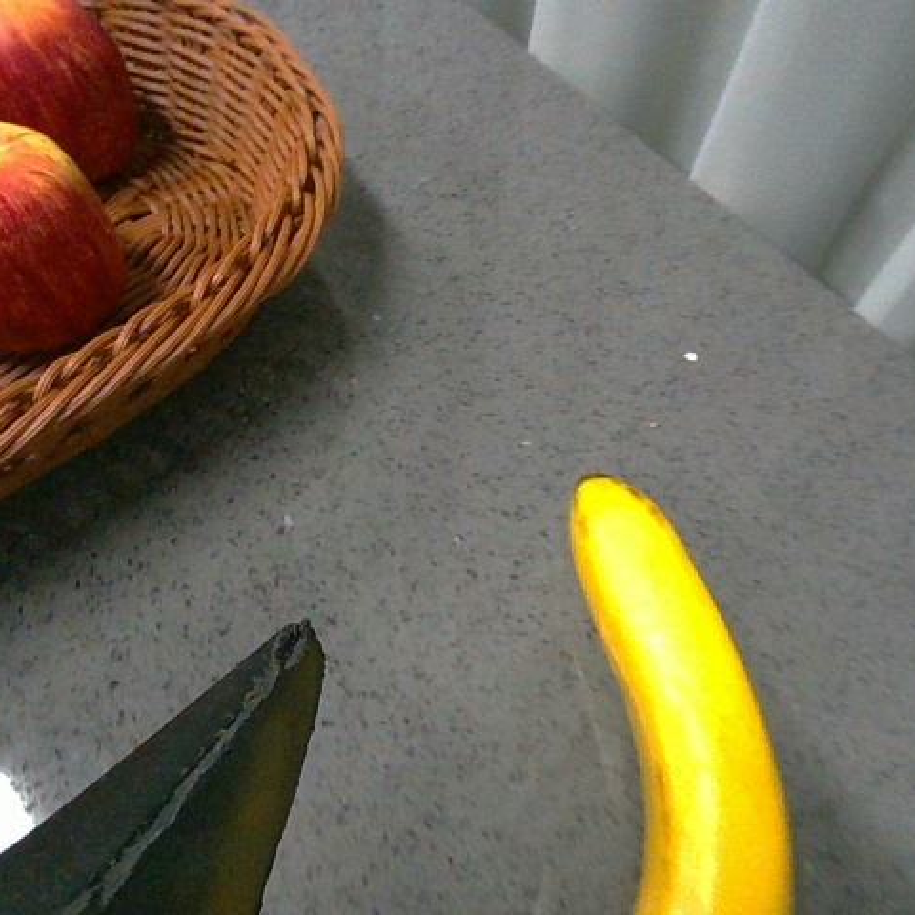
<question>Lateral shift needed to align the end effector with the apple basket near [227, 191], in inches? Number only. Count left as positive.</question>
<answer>5.8</answer>
